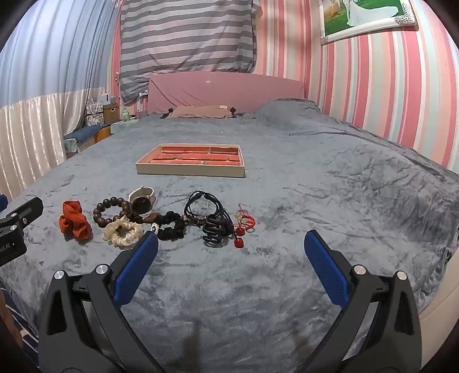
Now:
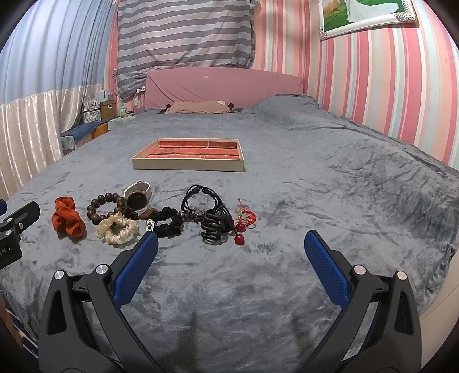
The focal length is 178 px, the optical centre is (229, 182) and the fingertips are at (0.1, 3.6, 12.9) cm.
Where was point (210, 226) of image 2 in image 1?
[211, 229]
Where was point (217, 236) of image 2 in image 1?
[218, 240]
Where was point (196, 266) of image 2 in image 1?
[198, 267]
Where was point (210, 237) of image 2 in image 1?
[211, 240]
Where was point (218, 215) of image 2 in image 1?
[218, 220]
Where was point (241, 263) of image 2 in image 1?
[240, 264]
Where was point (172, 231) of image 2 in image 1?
[175, 234]
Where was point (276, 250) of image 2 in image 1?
[273, 253]
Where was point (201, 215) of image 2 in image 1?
[203, 219]
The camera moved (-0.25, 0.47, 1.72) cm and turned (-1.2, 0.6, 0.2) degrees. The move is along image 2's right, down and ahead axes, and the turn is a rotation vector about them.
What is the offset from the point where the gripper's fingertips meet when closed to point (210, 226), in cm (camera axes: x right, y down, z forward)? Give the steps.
Match in image 1: (211, 229)
Lens distortion: small
With the camera's turn undone = (211, 229) rotated by (1.2, -0.6, -0.2) degrees = (209, 225)
Shift in x = 209 - 210 = -1 px, too small to triangulate
Depth: about 25.4 cm
Right of the camera = (x - centre x) * depth / focal length = (210 - 229) * 25.4 / 178 = -2.7 cm
Down from the camera = (y - centre y) * depth / focal length = (226 - 182) * 25.4 / 178 = 6.3 cm
From the fingertips = (right, down, depth) - fingertips = (-2.7, 6.3, 25.4) - (0.1, 3.6, 12.9) = (-2.8, 2.7, 12.5) cm
Between the fingers? no
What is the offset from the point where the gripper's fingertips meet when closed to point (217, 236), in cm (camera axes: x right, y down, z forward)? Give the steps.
Match in image 1: (218, 240)
Lens distortion: small
With the camera's turn undone = (218, 240) rotated by (1.2, -0.6, -0.2) degrees = (216, 236)
Shift in x = 216 - 217 = -1 px, too small to triangulate
Depth: about 25.5 cm
Right of the camera: about -1.8 cm
Down from the camera: about 8.0 cm
From the fingertips = (right, down, depth) - fingertips = (-1.8, 8.0, 25.5) - (0.1, 3.6, 12.9) = (-1.9, 4.4, 12.6) cm
Between the fingers? no
